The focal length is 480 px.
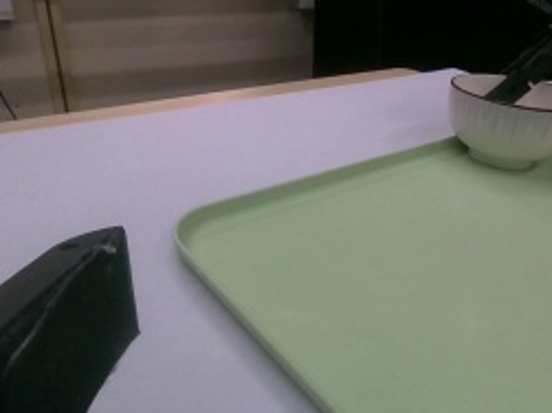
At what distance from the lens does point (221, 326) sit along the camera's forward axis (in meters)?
0.237

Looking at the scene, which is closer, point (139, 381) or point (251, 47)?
point (139, 381)

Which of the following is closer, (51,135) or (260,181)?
(260,181)

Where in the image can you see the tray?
(462,277)

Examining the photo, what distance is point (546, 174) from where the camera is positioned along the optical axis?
15.76 inches

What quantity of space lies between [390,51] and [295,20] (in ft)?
2.486

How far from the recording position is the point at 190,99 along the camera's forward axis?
1.999 feet

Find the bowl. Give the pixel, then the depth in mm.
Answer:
[517,119], 370 mm

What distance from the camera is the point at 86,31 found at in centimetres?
147.5

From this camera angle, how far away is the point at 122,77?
1594 millimetres

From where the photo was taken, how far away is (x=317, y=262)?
0.280 meters

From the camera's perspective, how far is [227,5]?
5.543 ft

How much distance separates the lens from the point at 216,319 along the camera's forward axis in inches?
9.50

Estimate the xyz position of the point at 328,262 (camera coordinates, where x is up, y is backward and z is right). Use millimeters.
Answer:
(-33, -280, 31)

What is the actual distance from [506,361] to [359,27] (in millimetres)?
1251

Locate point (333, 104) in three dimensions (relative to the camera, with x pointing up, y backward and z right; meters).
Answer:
(0.119, -0.554, 0.067)

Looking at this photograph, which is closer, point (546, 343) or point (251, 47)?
point (546, 343)

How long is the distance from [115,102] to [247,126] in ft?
4.155

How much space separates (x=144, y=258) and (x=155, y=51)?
1.477m
